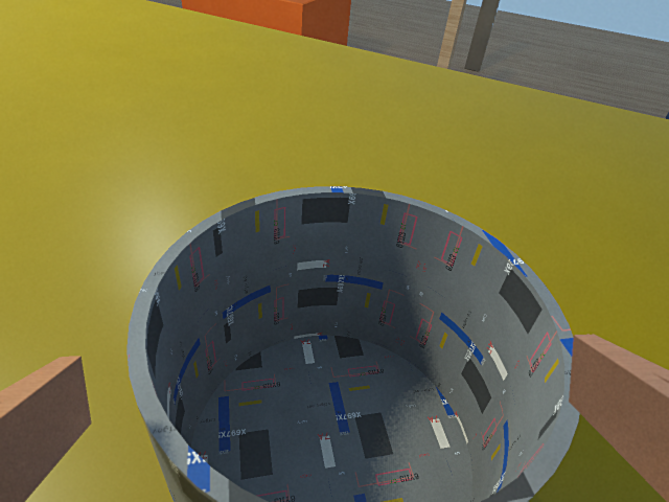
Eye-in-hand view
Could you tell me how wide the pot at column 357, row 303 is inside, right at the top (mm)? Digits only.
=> 121
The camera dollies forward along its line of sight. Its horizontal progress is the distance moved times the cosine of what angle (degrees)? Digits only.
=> 41
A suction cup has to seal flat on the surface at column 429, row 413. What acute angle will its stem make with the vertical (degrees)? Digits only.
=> 0
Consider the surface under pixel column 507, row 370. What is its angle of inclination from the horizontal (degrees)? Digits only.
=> 90
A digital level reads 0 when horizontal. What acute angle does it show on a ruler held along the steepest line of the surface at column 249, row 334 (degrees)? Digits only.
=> 90
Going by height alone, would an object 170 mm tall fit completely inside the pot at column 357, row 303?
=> no
